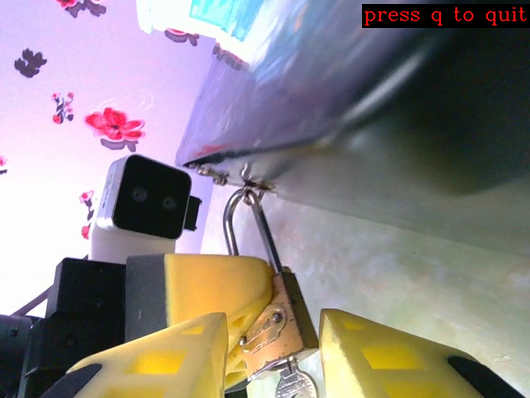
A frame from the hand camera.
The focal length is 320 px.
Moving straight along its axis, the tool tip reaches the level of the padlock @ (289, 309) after 0.3 in.
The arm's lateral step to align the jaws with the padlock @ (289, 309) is 0.2 in to the right.
